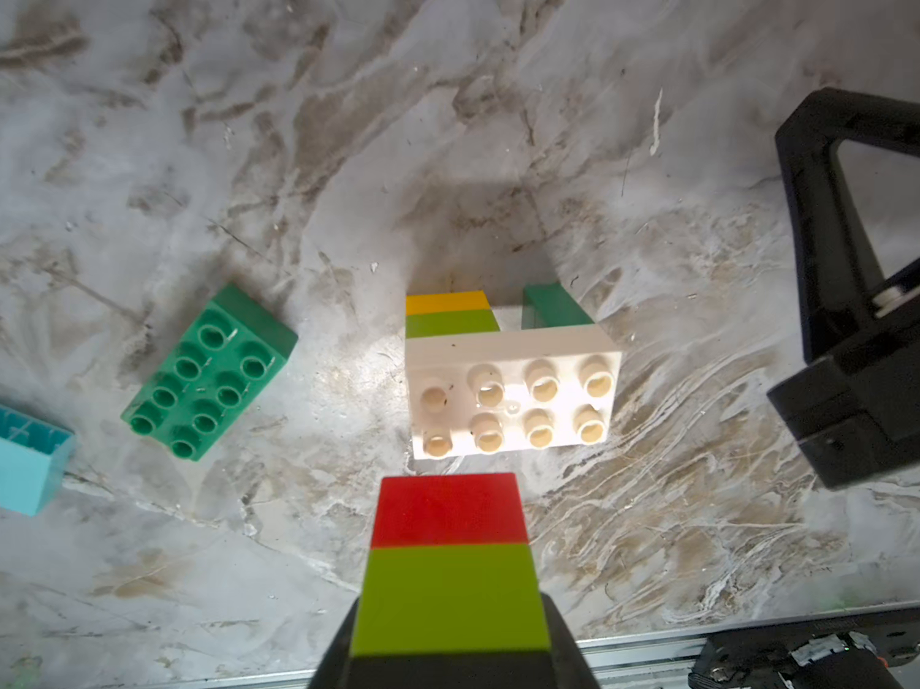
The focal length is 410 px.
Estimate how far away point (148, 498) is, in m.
0.205
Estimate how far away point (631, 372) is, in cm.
19.5
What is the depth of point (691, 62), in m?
0.138
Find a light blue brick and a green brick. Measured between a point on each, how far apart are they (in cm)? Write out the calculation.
Light blue brick: pixel (10, 452), depth ≈ 16.8 cm
Green brick: pixel (231, 353), depth ≈ 15.3 cm
Gap across the image ≈ 10.5 cm
Depth gap = 16.8 - 15.3 = 1.5 cm
Straight-line distance = sqrt(gap across the image^2 + depth gap^2) = sqrt(10.5^2 + 1.5^2) = 10.6 cm
